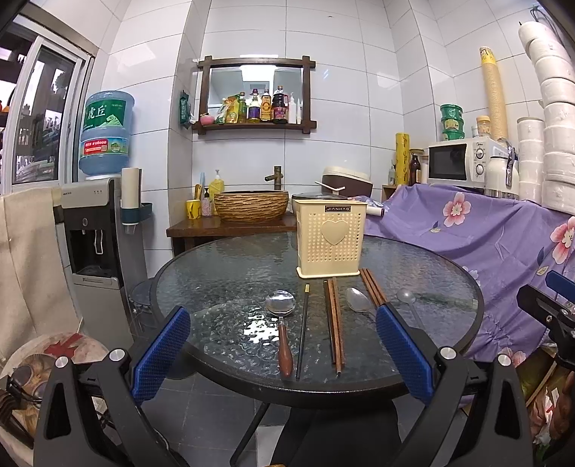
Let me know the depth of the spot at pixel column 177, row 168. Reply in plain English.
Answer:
The camera sees the spot at pixel column 177, row 168 at a depth of 109 cm.
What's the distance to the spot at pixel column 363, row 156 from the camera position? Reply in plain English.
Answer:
In camera coordinates, the spot at pixel column 363, row 156 has a depth of 147 cm.
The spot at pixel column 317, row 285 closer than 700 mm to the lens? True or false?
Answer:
True.
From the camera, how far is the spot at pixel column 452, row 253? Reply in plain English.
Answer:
From where the picture was taken, the spot at pixel column 452, row 253 is about 72 cm away.
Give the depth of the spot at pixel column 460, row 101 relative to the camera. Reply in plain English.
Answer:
The z-distance from the camera to the spot at pixel column 460, row 101 is 105 cm.
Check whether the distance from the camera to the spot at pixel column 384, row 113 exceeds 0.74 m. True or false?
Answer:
True.
